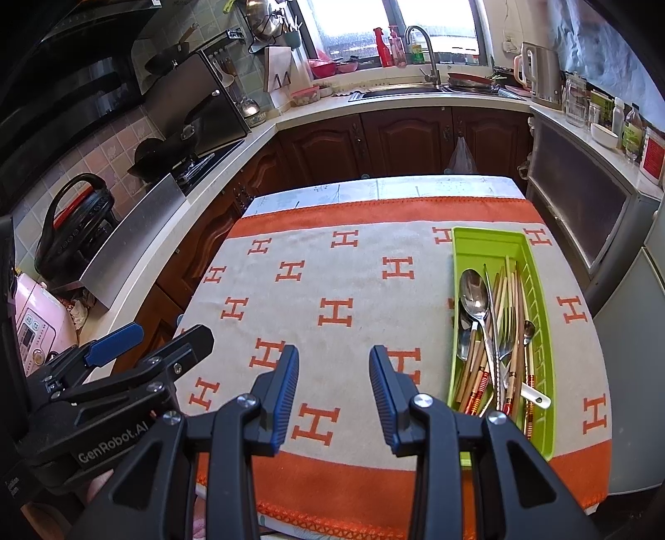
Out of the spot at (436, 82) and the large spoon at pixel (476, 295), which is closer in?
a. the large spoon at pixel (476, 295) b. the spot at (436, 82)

a. the large spoon at pixel (476, 295)

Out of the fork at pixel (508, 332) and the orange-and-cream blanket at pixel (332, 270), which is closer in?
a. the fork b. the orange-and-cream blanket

a. the fork

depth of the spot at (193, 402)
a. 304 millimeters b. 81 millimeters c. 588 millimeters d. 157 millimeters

a. 304 millimeters

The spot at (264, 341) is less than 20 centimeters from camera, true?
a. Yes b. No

b. No

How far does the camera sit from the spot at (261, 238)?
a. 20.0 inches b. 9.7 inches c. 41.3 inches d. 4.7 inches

a. 20.0 inches

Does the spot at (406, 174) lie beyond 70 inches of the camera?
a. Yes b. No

b. No

